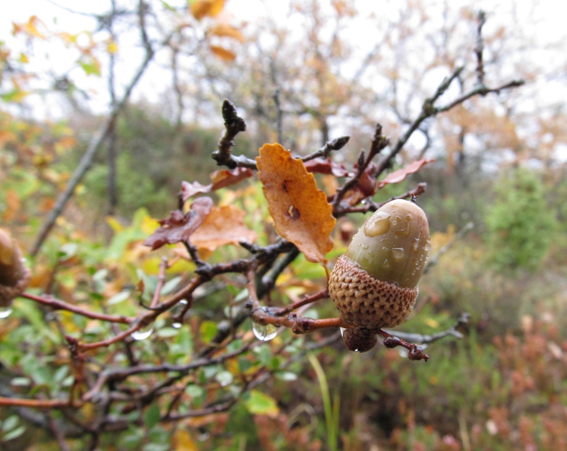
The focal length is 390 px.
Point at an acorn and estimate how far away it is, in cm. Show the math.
Position in the image: (381, 270)
Edges: (349, 347), (409, 201)
Size in pixels = √((409 − 349)² + (347 − 201)²) = 158 px
True size ≈ 2.6 cm
Depth = focal length × true size / size in pixels = 390 × 2.6 / 158 = 6.4 cm
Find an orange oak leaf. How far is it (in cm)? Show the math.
Position in the image: (295, 202)
Edges: (266, 144), (324, 259)
Size in pixels = √((324 − 266)² + (259 − 144)²) = 129 px
True size ≈ 2.3 cm
Depth = focal length × true size / size in pixels = 390 × 2.3 / 129 = 7.0 cm
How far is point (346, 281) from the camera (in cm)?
6.5
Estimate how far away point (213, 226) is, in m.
0.093
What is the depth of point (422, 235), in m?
0.065
